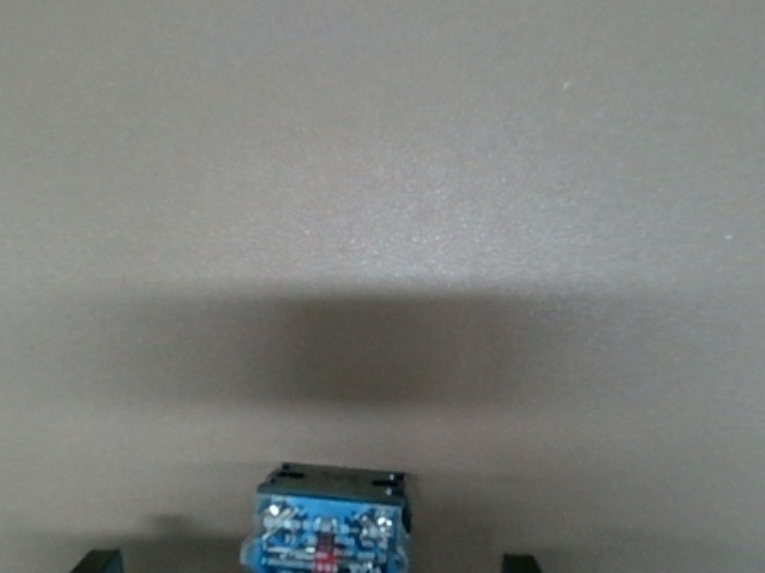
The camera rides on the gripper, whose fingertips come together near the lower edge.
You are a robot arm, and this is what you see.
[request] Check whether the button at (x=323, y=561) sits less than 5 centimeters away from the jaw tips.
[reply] Yes.
